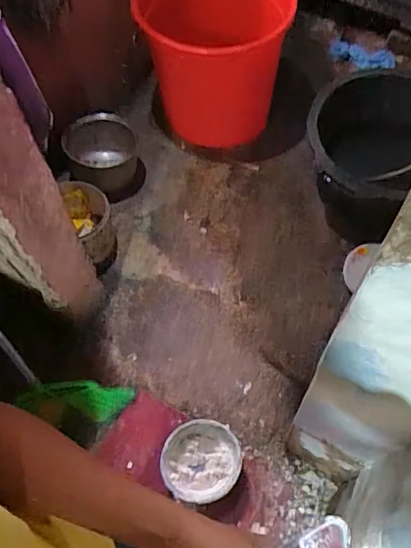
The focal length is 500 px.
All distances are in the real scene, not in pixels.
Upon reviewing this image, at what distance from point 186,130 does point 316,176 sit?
483 millimetres

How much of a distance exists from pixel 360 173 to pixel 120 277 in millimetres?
831

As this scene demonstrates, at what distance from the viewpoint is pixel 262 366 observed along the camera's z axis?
1467 mm

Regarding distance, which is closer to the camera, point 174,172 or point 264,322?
point 264,322

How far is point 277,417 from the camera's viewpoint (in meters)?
1.35

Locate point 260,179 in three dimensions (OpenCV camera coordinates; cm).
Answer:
(19.8, -33.3, 179.8)

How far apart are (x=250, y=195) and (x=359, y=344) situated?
1322mm

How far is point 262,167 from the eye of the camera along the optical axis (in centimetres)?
179.2

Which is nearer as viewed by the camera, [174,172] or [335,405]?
[335,405]

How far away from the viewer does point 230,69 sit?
150.8cm

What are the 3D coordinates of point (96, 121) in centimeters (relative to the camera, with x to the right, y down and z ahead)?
(-35.6, -50.2, 175.3)

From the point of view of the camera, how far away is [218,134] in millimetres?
1777

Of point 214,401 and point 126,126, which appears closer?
point 214,401

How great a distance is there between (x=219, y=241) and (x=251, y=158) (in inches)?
12.54

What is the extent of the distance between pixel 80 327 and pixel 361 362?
1.03 m

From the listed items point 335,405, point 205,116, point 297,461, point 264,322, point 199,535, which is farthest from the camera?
point 205,116

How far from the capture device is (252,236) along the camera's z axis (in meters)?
1.74

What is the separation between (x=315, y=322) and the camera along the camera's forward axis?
154.4 cm

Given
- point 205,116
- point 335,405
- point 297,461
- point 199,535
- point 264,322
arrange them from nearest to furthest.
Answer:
point 199,535
point 335,405
point 297,461
point 264,322
point 205,116

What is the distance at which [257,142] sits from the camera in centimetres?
176.0

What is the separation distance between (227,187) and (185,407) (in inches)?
32.62

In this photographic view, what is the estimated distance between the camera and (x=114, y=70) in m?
1.73

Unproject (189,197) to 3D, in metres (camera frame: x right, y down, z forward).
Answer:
(-0.054, -0.274, 1.861)
